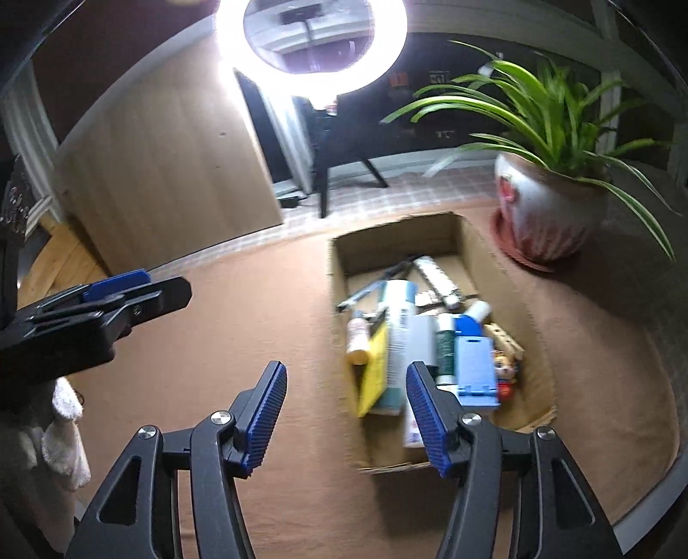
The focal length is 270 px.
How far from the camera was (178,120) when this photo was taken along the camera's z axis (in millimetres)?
333

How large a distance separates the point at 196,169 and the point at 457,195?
0.49 meters

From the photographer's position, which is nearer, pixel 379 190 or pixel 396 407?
pixel 396 407

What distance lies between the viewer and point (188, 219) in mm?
472

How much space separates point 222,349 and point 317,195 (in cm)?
37.0

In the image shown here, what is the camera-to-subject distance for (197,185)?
0.42m

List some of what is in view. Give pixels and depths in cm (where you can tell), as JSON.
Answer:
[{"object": "open cardboard box", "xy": [338, 267]}, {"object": "blue phone stand", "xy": [475, 369], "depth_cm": 21.0}, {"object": "potted spider plant", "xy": [542, 214], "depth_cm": 22.1}, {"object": "yellow box", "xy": [371, 366], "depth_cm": 22.6}]

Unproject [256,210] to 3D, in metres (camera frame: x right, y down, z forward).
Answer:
(-0.171, -0.169, 0.471)

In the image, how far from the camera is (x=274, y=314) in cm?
35.1

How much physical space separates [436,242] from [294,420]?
0.914ft

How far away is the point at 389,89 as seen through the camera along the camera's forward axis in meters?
0.42

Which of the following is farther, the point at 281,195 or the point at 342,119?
the point at 281,195

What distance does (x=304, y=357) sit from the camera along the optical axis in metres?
0.30

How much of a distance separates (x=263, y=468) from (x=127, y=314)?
0.22 m

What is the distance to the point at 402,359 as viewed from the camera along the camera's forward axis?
0.780ft

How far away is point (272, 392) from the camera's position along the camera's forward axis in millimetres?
96

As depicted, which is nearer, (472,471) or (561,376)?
(472,471)

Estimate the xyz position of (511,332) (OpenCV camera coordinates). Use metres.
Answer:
(0.165, 0.034, 0.225)
